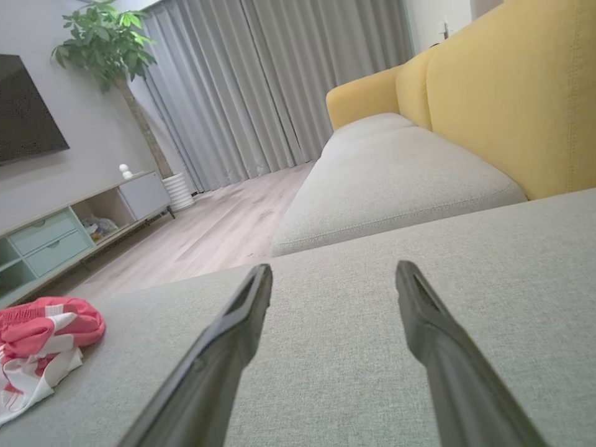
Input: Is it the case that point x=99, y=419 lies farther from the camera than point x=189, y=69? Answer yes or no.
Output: No
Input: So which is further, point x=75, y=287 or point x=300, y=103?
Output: point x=300, y=103
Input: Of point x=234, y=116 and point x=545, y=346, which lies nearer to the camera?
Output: point x=545, y=346
